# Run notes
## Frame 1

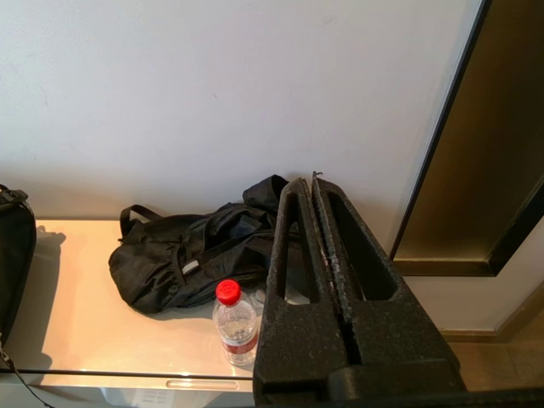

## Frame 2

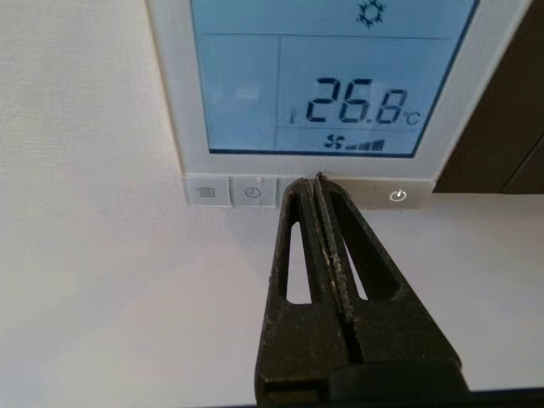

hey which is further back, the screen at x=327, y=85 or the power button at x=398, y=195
the power button
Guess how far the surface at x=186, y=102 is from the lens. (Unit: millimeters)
97 millimeters
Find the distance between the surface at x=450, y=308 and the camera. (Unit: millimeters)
227 millimeters
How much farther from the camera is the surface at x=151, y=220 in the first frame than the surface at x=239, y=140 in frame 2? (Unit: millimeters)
724 millimeters
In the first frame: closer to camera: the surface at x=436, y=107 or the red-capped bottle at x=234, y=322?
the red-capped bottle at x=234, y=322
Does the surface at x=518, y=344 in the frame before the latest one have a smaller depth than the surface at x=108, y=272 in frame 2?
no
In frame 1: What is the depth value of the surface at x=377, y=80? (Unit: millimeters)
607 millimeters
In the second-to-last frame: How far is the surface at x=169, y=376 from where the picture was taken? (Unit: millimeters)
627 millimeters
